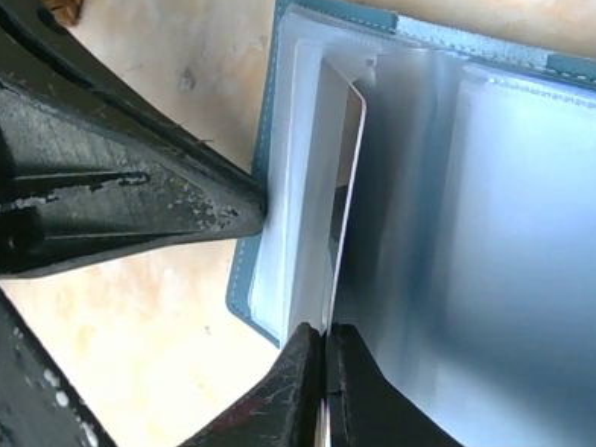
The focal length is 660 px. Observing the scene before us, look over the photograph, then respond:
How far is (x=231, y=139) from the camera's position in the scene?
0.223 m

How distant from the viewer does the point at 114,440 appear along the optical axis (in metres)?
0.298

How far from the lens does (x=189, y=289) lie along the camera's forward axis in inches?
9.68

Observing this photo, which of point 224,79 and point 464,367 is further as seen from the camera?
point 224,79

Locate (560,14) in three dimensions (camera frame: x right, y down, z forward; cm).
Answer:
(5.5, -4.4, 13.6)

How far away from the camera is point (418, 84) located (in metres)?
0.157

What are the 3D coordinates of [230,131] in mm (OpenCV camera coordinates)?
(-22, -31, 223)

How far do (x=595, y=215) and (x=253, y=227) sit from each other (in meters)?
0.101

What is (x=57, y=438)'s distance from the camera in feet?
1.118

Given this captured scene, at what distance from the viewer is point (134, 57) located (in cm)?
26.8

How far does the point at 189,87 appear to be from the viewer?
0.787ft

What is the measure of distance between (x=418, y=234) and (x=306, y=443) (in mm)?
89

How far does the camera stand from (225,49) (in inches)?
8.80

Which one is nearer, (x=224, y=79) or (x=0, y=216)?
(x=0, y=216)

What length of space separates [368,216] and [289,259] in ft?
0.097

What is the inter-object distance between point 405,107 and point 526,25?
0.034 m

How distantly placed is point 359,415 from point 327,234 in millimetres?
83

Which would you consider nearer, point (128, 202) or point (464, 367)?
point (464, 367)

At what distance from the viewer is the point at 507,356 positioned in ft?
0.473

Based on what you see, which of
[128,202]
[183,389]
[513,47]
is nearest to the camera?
[513,47]

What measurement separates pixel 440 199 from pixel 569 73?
0.041 meters

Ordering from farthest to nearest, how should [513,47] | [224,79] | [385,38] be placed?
[224,79], [385,38], [513,47]

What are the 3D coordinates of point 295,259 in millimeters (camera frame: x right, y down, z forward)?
(0, 10, 186)
